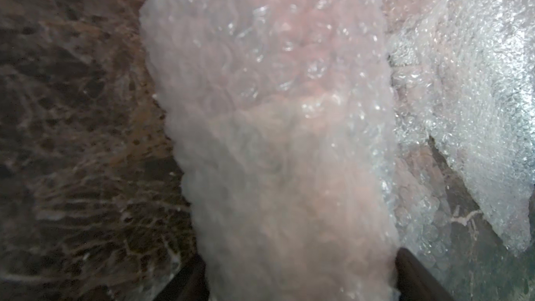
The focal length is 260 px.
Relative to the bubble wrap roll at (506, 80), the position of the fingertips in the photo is lower.
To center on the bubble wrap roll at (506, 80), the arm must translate right.
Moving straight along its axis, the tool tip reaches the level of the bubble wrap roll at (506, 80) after 20.0 cm.
